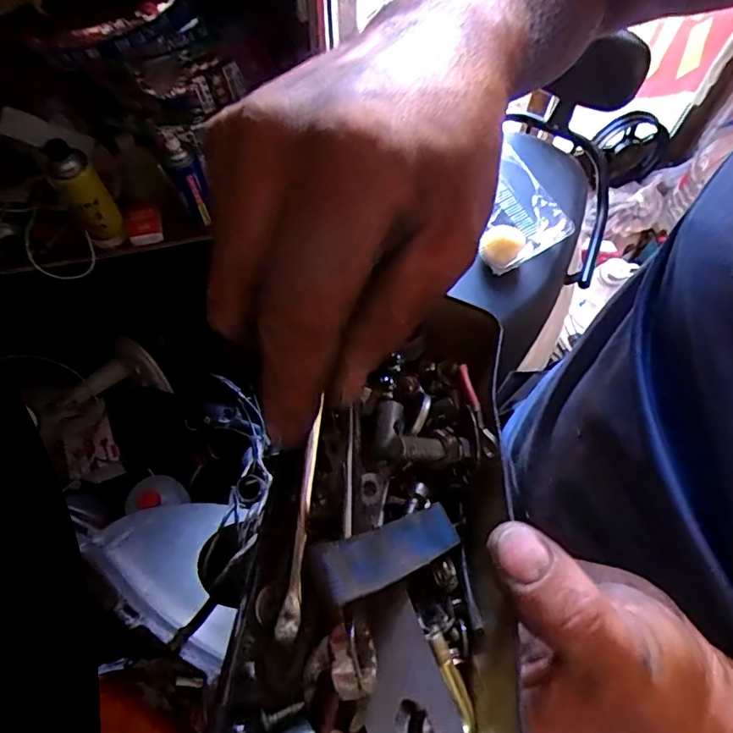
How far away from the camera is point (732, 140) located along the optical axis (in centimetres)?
156.3

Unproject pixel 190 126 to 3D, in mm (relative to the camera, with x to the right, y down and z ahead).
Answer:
(-294, -400, 864)

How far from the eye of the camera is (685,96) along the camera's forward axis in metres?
1.727

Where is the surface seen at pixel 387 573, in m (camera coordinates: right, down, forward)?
(0.006, 0.063, 0.158)

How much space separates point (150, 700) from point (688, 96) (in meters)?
2.170

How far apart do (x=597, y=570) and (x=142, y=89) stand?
88.8 centimetres

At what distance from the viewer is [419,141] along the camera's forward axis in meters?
0.132

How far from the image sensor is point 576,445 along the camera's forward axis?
13.27 inches

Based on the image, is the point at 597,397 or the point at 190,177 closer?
the point at 597,397

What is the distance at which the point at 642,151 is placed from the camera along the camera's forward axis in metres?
1.841

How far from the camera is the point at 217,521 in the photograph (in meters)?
0.515

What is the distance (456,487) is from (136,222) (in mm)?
872

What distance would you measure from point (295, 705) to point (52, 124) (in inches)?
40.24

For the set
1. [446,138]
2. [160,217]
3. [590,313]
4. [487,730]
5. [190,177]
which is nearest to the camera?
[446,138]

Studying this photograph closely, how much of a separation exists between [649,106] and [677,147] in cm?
24.1

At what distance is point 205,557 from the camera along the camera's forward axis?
0.499 m

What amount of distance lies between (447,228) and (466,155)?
0.020 m

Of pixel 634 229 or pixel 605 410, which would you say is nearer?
pixel 605 410

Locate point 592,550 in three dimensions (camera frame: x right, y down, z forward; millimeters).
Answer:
(144, 117, 329)

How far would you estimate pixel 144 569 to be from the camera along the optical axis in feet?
1.526

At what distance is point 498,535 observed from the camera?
0.533 ft

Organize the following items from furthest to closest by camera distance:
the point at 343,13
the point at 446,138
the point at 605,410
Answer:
the point at 343,13, the point at 605,410, the point at 446,138
